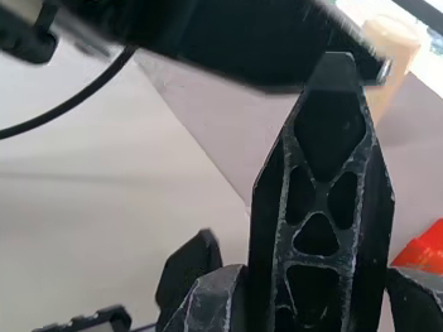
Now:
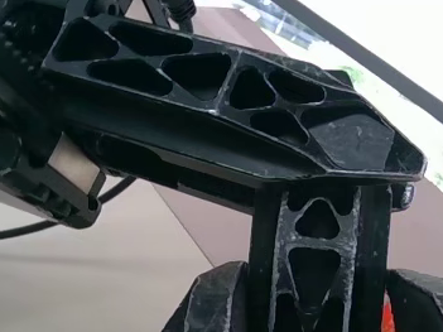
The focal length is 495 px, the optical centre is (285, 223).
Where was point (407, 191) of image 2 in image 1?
moved
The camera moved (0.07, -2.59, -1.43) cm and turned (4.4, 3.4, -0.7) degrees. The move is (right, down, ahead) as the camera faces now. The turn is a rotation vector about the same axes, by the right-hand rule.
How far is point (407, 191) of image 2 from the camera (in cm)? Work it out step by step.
In image 1: it moved, so can't triangulate
Depth ≈ 10.1 cm
